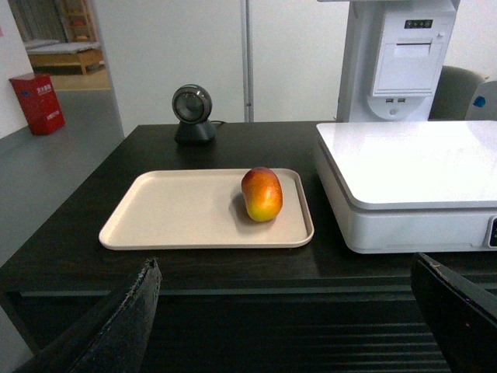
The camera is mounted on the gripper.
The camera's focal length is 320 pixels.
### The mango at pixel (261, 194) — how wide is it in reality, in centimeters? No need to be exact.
6

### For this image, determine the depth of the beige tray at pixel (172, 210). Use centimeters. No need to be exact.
50

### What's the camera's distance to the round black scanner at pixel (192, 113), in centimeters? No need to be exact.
73

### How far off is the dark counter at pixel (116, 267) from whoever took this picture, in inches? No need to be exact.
16

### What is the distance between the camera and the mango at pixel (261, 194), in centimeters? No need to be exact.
45

